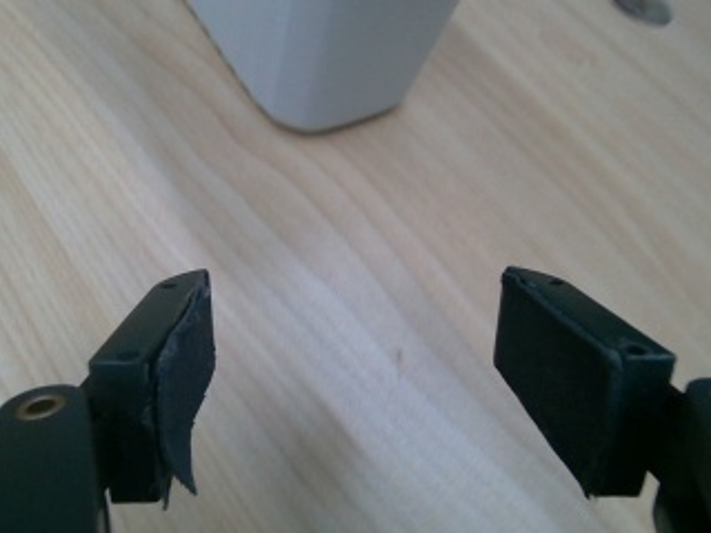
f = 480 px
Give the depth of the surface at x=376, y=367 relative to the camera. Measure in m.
Approximately 0.152 m
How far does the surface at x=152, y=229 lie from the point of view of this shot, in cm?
Approximately 14.9 cm
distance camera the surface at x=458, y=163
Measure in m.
Approximately 0.204 m
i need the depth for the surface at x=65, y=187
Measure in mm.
Approximately 146 mm
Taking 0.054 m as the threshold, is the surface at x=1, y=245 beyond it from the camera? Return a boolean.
True
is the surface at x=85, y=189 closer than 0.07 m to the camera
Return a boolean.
False
